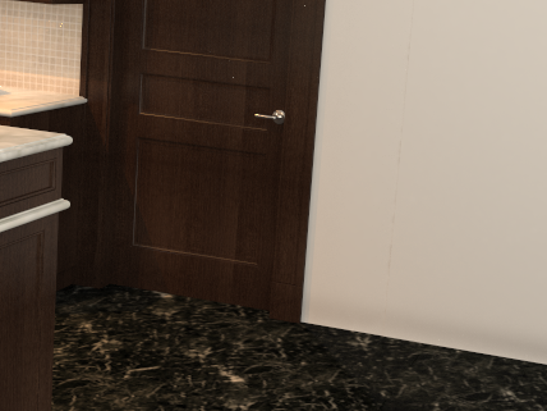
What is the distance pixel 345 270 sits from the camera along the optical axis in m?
5.07

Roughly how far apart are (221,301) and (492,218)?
4.55 feet

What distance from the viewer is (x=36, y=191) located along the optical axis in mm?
3130

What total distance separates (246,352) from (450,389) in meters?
0.87

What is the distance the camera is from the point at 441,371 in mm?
4656

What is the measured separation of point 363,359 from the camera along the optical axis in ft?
15.6

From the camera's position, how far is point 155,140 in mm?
5369

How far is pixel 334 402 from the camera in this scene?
427cm

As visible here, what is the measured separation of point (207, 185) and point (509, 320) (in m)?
1.53

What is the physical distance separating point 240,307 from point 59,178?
2.23m

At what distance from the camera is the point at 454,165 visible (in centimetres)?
480

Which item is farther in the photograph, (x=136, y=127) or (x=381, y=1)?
(x=136, y=127)

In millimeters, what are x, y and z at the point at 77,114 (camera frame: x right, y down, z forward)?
(-905, -423, 5321)

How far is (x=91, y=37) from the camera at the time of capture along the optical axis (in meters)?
5.28

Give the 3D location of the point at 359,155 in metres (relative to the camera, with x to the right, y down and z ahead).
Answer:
(0.38, -0.22, 4.95)

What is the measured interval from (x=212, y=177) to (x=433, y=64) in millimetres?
1207

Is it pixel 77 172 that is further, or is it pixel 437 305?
pixel 77 172

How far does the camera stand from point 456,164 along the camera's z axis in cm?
480

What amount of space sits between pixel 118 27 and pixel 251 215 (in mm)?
1066

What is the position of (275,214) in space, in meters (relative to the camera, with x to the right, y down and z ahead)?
(0.01, 0.04, 5.22)

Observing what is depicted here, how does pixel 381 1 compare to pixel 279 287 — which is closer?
pixel 381 1
